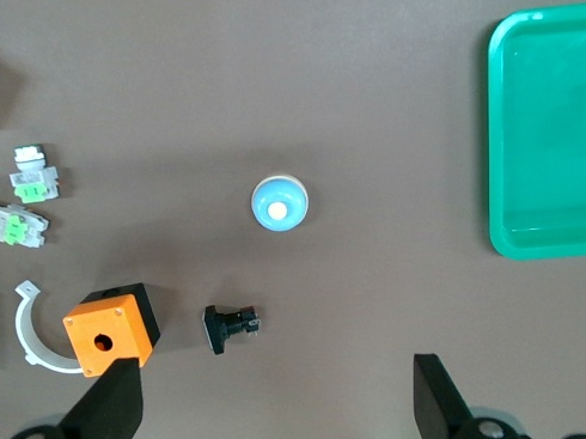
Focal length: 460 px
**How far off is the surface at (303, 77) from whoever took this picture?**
19.4 inches.

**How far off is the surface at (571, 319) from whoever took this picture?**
22.1 inches.

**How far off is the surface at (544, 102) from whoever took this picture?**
19.1 inches.

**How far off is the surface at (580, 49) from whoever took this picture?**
18.3 inches.

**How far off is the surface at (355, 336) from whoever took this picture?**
23.0 inches.

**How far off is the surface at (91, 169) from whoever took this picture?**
21.2 inches.

